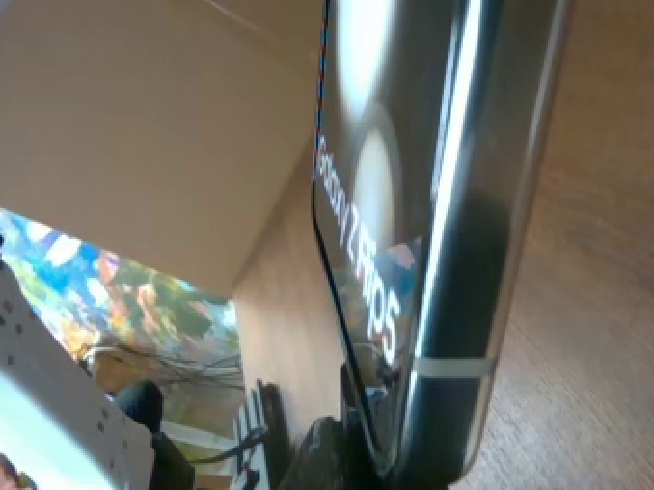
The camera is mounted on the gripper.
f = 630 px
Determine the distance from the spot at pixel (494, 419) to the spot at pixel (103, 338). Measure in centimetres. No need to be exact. around 254 centimetres
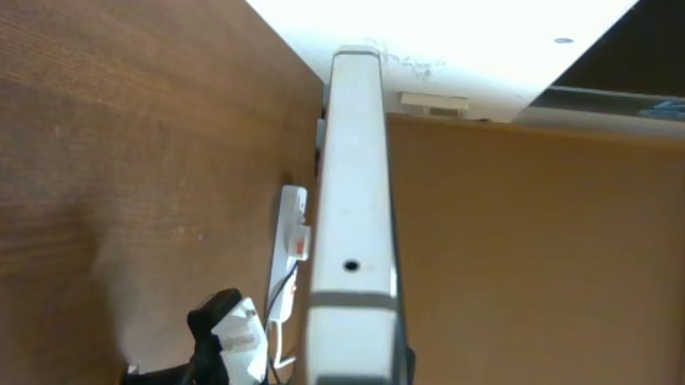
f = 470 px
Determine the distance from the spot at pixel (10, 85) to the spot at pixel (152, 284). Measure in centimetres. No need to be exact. around 20 centimetres
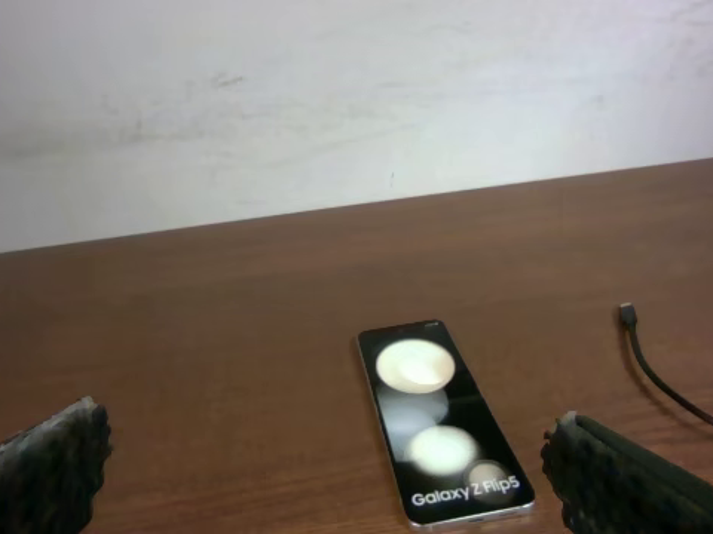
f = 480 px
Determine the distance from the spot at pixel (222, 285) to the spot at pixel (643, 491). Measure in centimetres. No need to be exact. around 45 centimetres
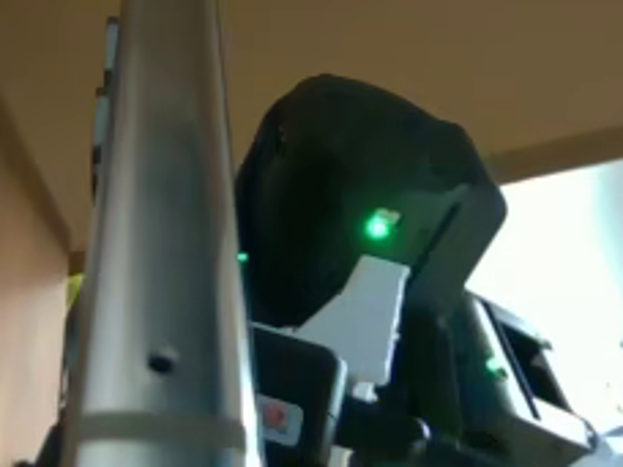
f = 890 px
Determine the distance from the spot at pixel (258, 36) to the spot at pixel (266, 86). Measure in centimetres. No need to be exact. around 5 centimetres
